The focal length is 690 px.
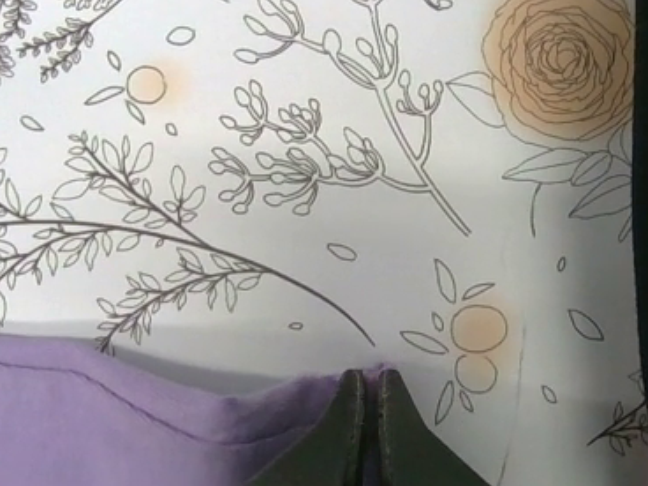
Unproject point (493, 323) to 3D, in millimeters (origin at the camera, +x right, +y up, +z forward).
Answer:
(39, -18, 154)

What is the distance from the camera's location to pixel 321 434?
104mm

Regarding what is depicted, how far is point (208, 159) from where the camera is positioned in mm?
163

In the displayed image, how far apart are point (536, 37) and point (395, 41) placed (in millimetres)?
33

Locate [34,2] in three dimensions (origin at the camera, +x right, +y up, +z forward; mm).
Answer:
(-67, 55, 169)

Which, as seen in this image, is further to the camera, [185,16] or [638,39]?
[185,16]

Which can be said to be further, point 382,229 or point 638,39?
point 382,229

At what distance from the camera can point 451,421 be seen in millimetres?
152

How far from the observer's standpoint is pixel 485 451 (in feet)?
0.50

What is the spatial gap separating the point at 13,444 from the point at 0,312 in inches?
1.19

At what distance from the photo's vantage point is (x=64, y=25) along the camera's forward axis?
16.8cm

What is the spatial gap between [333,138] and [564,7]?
0.06 meters

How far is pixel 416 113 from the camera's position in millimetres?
160

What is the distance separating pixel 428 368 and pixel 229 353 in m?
0.04

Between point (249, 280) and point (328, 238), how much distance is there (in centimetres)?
2.0

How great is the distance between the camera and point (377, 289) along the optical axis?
157mm

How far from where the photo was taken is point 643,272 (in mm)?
110

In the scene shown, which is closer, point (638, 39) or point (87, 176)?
point (638, 39)

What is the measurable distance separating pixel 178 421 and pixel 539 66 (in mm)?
115

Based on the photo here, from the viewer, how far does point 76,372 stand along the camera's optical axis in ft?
0.52

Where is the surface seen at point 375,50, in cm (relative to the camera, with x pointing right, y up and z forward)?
(1.2, 4.4, 16.2)
